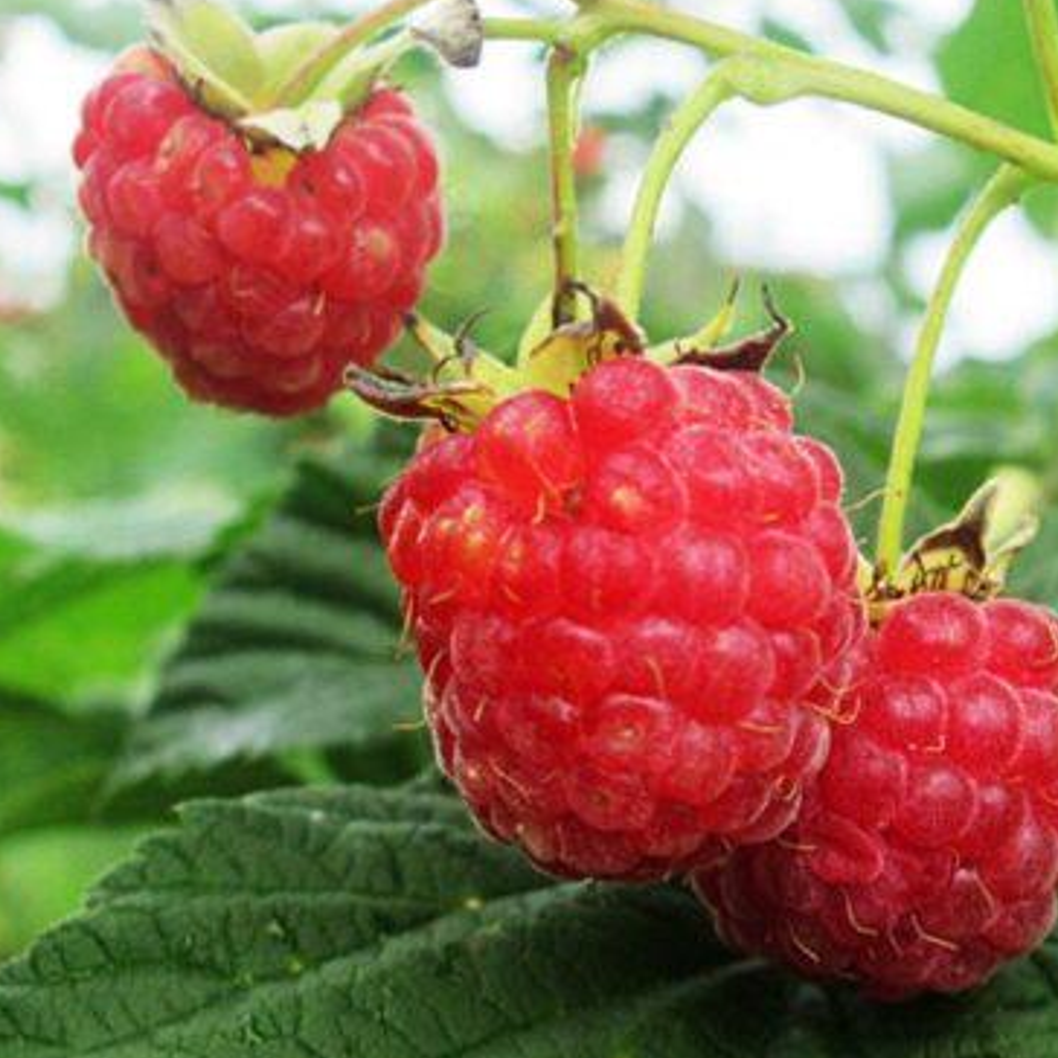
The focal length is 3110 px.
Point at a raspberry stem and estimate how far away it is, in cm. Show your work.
Pixel: (928, 353)
Opposite edges: (876, 568), (1004, 167)
Span in the image = √((1004 - 876)² + (568 - 167)²) = 421 px
True span ≈ 1.8 cm
Distance from the camera = focal length × true span / span in the image = 3110 × 1.8 / 421 = 13.3 cm
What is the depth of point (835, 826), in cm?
12.8
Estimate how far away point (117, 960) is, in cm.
12.6
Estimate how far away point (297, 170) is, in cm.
13.7
